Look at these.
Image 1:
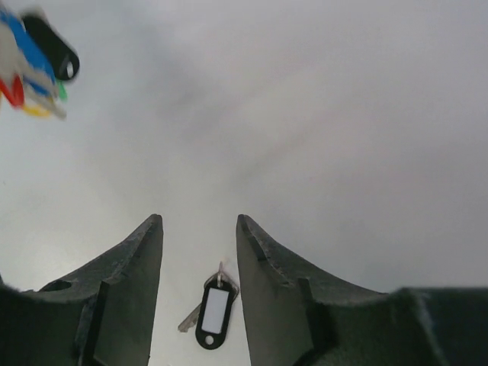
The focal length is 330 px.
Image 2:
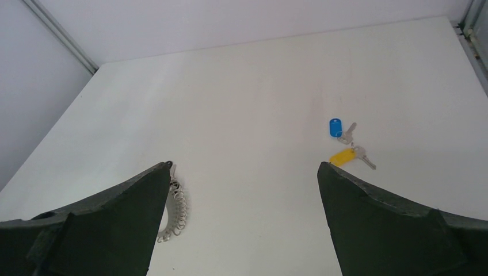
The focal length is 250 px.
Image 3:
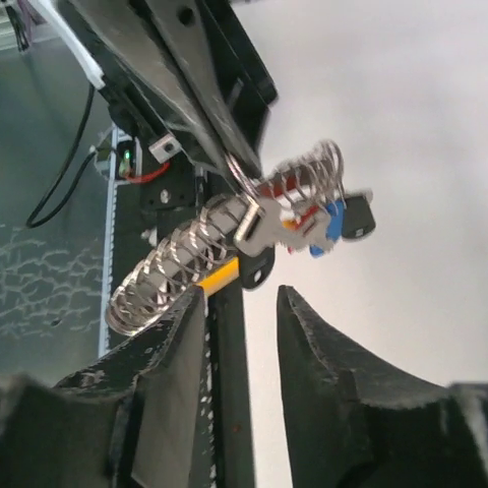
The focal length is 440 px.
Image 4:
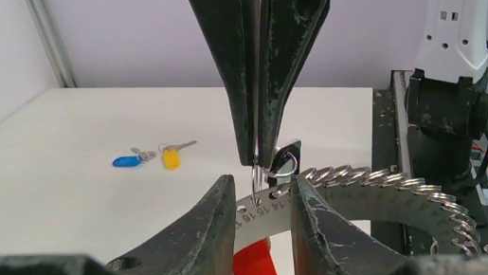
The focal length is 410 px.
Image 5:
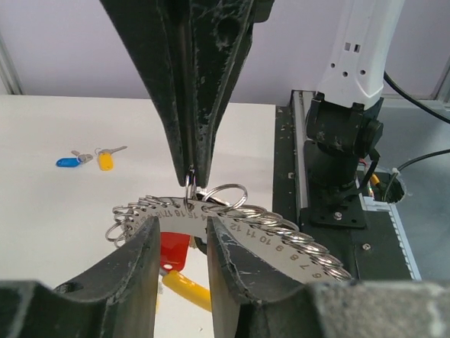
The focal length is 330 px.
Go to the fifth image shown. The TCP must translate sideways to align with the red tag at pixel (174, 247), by 0.005 m left.
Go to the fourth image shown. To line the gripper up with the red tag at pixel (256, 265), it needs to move 0.004 m left.
